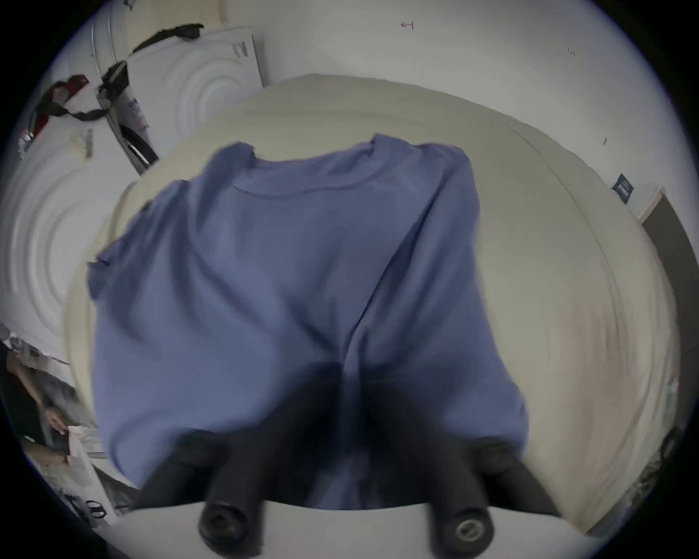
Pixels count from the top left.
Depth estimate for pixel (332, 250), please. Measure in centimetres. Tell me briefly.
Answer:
Pixel (332, 250) is at a depth of 13.5 centimetres.
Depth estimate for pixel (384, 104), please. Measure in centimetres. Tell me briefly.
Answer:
Pixel (384, 104) is at a depth of 28.6 centimetres.
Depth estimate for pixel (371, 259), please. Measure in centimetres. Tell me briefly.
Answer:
Pixel (371, 259) is at a depth of 13.2 centimetres.
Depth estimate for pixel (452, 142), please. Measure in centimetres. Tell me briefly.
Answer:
Pixel (452, 142) is at a depth of 21.7 centimetres.
